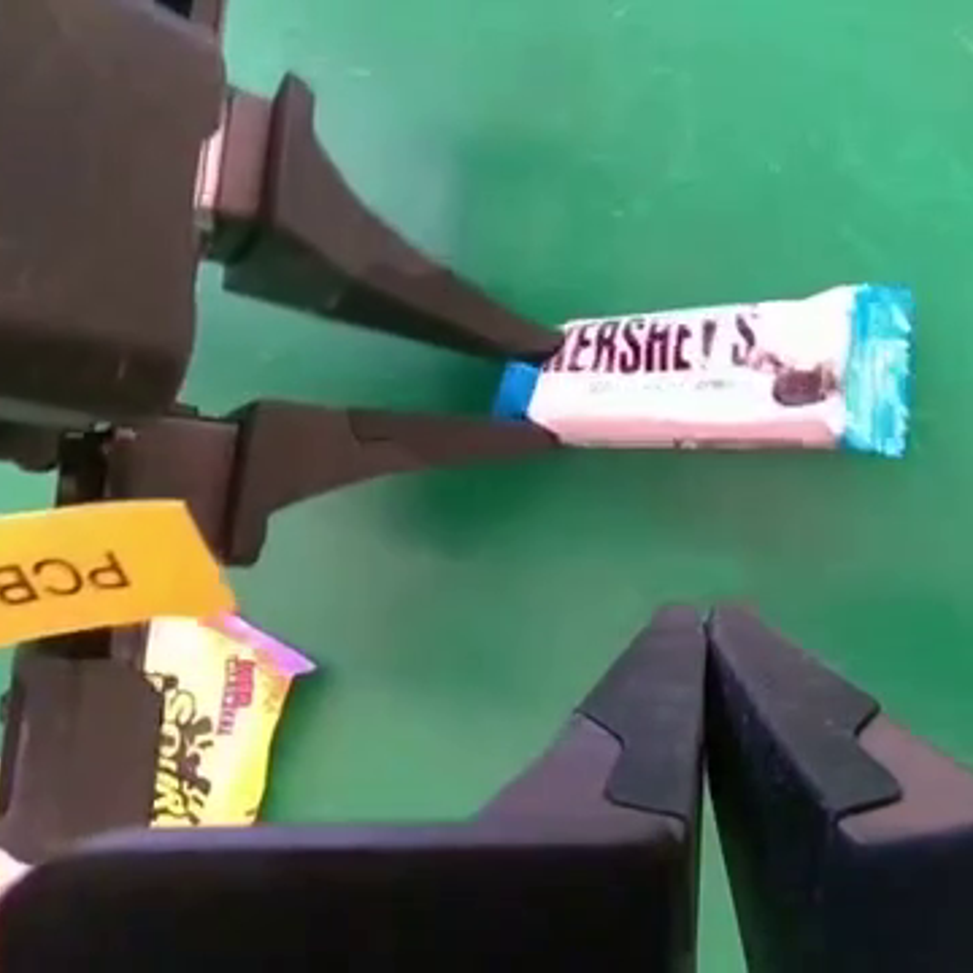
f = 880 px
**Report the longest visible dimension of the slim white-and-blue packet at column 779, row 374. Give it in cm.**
8.0 cm

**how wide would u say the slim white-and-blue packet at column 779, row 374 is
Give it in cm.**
3.0 cm

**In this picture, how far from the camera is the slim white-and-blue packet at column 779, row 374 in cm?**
18.2 cm

